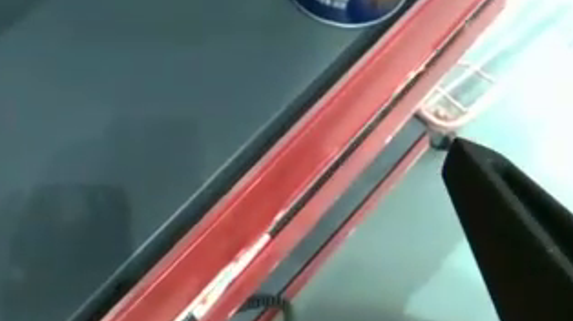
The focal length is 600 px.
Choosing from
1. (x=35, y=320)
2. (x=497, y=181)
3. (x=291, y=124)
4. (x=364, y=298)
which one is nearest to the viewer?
(x=497, y=181)

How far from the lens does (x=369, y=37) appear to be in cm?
32.6

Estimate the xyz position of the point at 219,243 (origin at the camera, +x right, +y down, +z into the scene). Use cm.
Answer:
(-3.2, 3.9, 28.2)

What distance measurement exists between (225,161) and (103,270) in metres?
0.076

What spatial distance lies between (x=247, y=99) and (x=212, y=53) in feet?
0.105

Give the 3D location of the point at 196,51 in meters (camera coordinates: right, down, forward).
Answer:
(-0.047, -0.056, 0.307)

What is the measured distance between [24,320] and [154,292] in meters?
0.057

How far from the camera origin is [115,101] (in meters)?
0.290

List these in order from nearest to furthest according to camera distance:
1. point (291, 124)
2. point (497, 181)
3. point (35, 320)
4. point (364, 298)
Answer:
point (497, 181), point (35, 320), point (291, 124), point (364, 298)

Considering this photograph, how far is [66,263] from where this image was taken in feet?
0.824

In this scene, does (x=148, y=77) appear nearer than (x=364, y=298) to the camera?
Yes

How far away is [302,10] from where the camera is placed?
0.324 meters

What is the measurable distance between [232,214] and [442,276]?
3.591 ft

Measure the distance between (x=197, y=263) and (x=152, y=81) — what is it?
0.094 metres

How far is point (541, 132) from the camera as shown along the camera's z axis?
4.740ft

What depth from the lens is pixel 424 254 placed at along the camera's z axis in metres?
1.303

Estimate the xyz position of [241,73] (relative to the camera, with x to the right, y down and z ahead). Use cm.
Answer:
(-2.3, -4.3, 30.5)

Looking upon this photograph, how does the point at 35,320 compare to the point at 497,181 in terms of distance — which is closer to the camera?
the point at 497,181

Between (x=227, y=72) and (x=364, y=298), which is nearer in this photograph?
(x=227, y=72)

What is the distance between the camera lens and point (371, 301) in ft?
4.061

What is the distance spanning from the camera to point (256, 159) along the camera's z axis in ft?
0.939

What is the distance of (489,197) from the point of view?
0.392ft

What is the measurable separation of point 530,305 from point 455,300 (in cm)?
124.5
